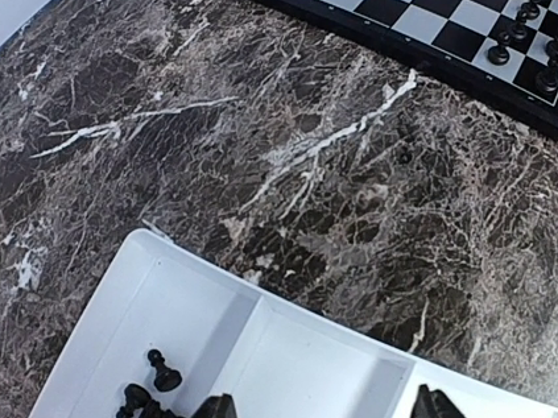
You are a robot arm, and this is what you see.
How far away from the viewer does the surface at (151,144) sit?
about 12.1 inches
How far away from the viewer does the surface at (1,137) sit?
about 13.2 inches
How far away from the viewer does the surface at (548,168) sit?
about 10.0 inches
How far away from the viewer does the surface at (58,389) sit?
about 8.6 inches
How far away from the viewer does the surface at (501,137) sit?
about 10.5 inches
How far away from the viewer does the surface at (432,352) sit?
about 8.8 inches
